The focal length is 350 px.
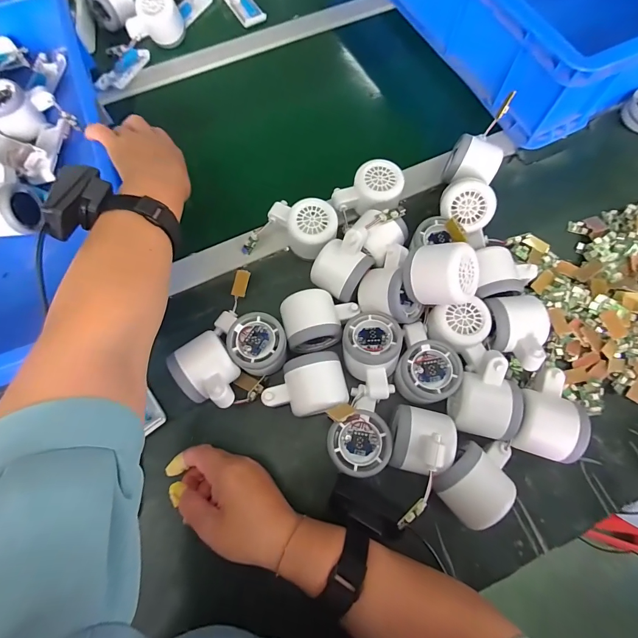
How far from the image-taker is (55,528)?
0.534 ft

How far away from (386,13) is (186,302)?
1.910 ft

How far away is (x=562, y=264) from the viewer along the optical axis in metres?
0.430

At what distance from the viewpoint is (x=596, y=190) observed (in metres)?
0.460

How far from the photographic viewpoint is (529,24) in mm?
402

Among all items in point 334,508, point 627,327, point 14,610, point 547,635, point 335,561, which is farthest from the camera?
point 547,635

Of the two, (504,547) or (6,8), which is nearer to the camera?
(504,547)

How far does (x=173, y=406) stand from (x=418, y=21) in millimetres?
667

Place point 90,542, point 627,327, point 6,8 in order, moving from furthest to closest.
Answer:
1. point 6,8
2. point 627,327
3. point 90,542

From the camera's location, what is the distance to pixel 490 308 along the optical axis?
362 millimetres

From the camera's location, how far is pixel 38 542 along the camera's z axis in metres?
0.157

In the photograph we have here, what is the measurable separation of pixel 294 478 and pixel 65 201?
32.4cm

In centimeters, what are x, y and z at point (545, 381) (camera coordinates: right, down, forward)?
(22.0, 6.1, 34.0)

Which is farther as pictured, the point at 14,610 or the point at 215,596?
the point at 215,596

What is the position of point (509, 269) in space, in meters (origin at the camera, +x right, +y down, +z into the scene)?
(0.206, -0.054, 0.379)

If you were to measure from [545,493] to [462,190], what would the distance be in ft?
1.068

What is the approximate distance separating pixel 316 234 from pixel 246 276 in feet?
0.306

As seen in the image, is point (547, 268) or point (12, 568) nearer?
point (12, 568)

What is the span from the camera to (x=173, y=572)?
34.7 cm

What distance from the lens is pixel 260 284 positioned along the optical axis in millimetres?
433

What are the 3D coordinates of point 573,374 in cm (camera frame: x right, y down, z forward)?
(27.9, 6.1, 38.2)

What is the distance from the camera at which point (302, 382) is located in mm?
342

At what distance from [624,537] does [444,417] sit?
1.029m
